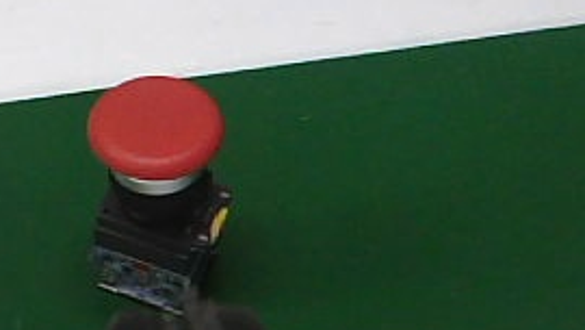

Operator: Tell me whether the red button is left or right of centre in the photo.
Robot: left
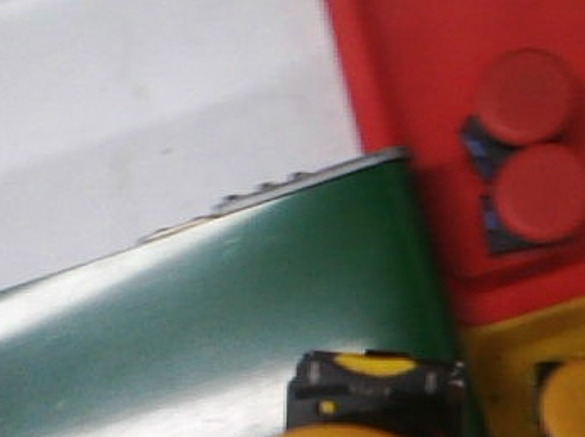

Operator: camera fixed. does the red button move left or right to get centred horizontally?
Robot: left
